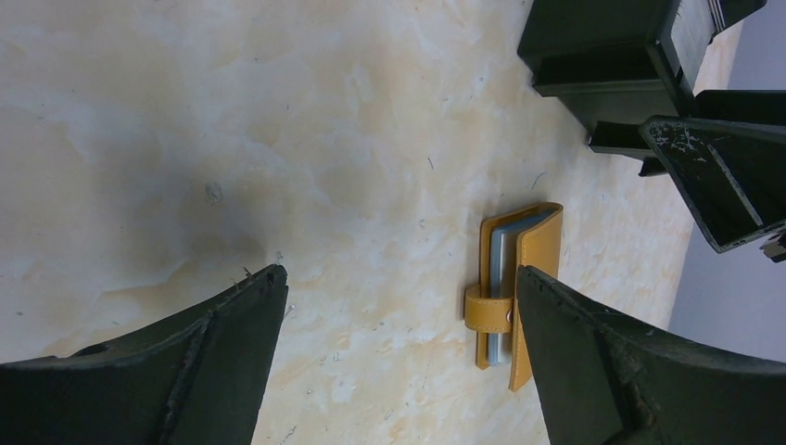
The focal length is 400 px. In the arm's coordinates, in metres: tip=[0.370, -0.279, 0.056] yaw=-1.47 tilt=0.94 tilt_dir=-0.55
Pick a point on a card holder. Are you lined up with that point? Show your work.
Card holder: at (492, 317)
Going straight down, the gripper lands at: (341, 253)
Gap right in the picture ≈ 0.090 m
Gap up in the picture ≈ -0.049 m
Picture right, in the arm's axes = (cos(yaw), sin(yaw)) = (cos(-1.47), sin(-1.47)) = (0.101, -0.995)
Picture up, in the arm's axes = (-sin(yaw), cos(yaw)) = (0.995, 0.101)
Move = gap right · picture right + gap up · picture up = 0.090 · (0.101, -0.995) + (-0.049) · (0.995, 0.101) = (-0.040, -0.094) m
Goal = tip + move = (0.370, -0.279) + (-0.040, -0.094) = (0.330, -0.373) m
Length of the move = √((-0.040)² + (-0.094)²) = 0.102 m
Lined up (within 0.02 m)? 0.102 ≥ 0.02, so no
